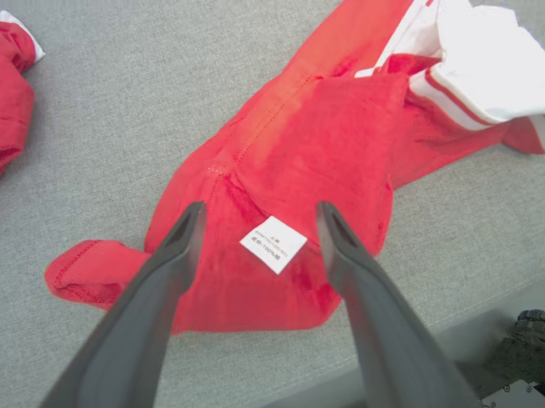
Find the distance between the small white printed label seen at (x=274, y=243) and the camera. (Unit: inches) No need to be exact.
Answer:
6 inches
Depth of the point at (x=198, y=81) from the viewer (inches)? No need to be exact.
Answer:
9 inches
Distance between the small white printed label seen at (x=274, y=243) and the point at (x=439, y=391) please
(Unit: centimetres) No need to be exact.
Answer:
10 centimetres
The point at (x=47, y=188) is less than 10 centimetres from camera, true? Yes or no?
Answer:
no
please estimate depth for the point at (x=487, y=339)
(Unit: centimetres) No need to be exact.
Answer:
24 centimetres
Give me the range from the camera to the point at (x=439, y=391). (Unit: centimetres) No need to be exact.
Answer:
5 centimetres
